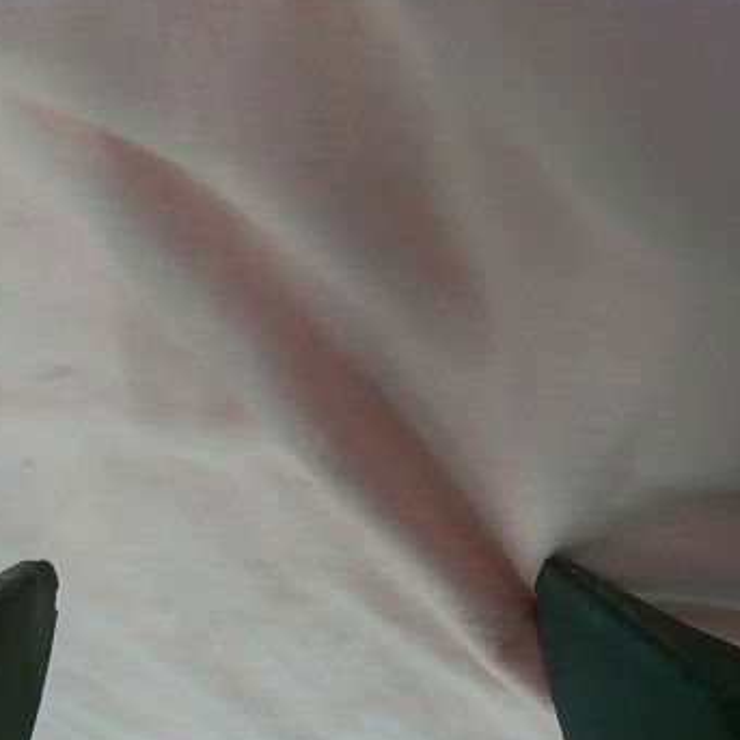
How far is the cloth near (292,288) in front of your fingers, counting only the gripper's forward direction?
Around 0.029 m

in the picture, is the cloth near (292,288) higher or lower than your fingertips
Higher

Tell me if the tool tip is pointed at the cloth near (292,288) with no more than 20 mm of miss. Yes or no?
No

